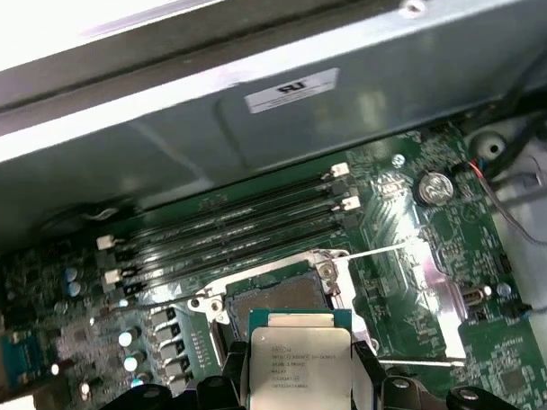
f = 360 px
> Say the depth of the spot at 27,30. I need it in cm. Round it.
26 centimetres
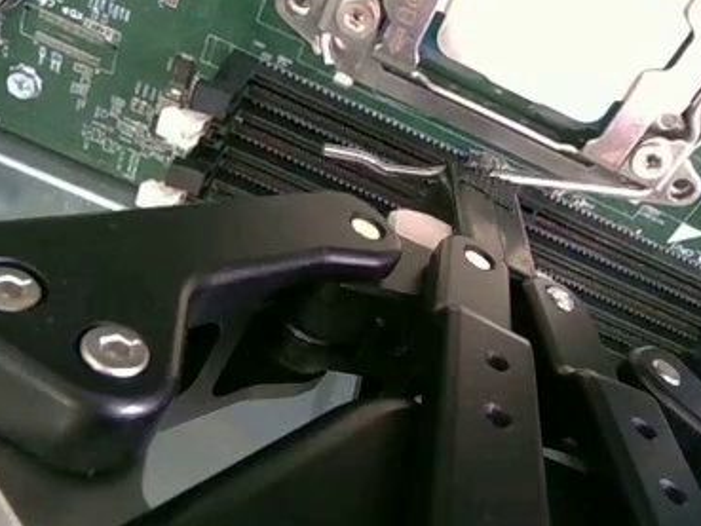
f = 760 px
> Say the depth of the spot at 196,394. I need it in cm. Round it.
10 centimetres
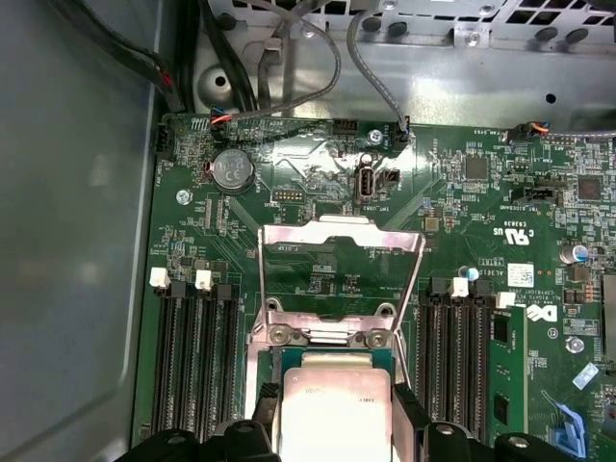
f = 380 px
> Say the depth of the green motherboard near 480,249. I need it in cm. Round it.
19 centimetres
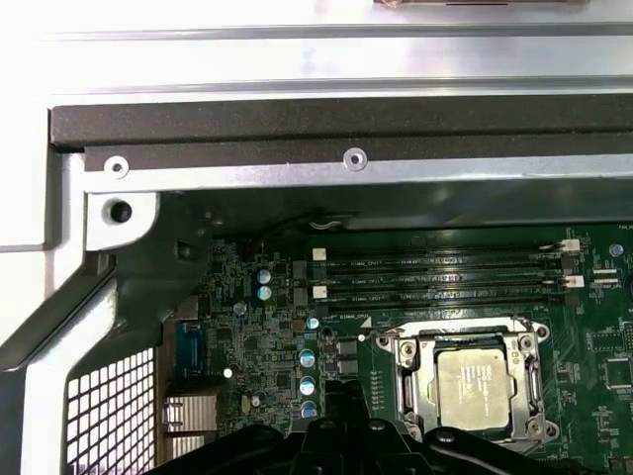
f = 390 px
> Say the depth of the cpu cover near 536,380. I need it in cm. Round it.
22 centimetres
